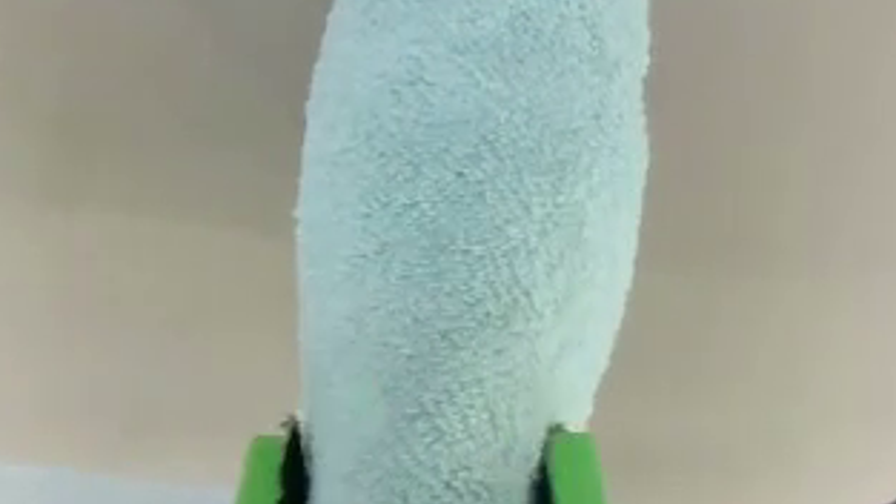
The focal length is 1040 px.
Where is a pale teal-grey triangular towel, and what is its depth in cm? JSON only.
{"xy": [476, 196], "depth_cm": 13.4}
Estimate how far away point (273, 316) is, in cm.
31.6
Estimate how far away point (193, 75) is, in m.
0.293
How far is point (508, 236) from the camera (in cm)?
13.4
